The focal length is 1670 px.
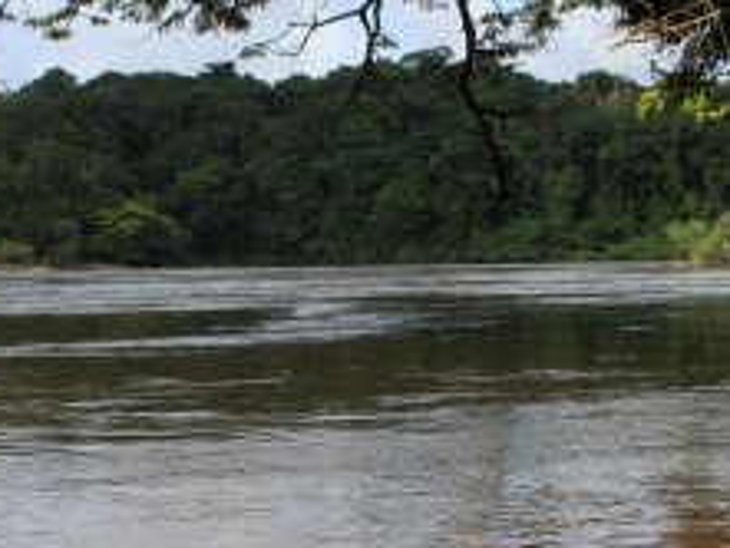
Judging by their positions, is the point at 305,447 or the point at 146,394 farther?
the point at 146,394

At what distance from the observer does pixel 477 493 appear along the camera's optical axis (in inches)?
369

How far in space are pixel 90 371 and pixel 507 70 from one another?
6.21 m

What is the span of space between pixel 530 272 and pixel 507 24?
54.7 m

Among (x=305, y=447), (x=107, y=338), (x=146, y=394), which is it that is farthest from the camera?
(x=107, y=338)

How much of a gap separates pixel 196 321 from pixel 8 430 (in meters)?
16.3

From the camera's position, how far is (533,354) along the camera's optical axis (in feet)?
66.2

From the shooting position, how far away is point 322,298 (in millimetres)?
39360

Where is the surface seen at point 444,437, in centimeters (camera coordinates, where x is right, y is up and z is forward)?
(56, -116, 1193)

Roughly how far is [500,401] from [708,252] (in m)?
60.8

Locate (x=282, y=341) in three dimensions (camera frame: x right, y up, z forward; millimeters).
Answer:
(-1127, -922, 22684)

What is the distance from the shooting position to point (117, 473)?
396 inches

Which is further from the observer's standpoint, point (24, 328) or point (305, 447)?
point (24, 328)

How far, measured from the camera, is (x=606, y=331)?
969 inches

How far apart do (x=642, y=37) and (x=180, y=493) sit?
13.7ft

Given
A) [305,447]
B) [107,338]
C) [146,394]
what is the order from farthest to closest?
[107,338] → [146,394] → [305,447]

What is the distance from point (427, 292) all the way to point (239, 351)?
22.6 m

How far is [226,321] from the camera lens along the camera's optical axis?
93.3ft

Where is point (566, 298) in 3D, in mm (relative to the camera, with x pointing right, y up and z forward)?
(4436, -571, 37761)

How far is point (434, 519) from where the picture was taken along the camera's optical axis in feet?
27.8

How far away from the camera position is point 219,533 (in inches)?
317

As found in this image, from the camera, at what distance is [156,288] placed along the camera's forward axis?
49.3 meters
